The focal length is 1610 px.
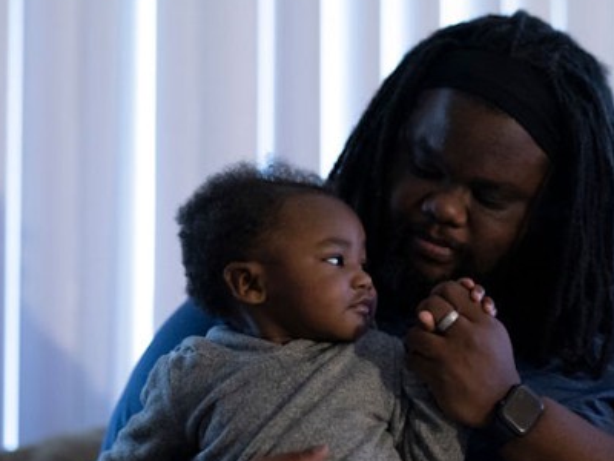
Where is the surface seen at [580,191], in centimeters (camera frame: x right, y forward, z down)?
(35, 202, -5)

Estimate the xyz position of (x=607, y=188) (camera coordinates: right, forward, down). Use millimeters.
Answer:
(389, 2066, -55)

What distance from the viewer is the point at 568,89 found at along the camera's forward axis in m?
2.03

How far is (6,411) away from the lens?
2.96 metres

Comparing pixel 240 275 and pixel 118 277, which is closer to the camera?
pixel 240 275

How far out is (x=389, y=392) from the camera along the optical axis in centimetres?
177

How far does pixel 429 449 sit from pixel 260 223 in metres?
0.31

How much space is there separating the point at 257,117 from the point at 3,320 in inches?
23.2

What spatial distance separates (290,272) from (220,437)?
7.6 inches

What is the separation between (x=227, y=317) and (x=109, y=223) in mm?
1076

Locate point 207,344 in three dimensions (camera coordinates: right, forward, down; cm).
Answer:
(-11, 182, 13)

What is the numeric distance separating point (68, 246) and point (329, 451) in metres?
1.31

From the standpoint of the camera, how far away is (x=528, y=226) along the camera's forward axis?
2028 millimetres

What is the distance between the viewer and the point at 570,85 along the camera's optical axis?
2.04 m

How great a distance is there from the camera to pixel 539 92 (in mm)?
2002

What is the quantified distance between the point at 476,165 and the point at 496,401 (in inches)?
12.8

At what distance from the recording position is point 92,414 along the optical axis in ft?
9.67

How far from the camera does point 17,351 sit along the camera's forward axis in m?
2.95

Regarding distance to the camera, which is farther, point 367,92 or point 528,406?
point 367,92

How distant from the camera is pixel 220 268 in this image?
1.84m

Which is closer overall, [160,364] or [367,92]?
[160,364]
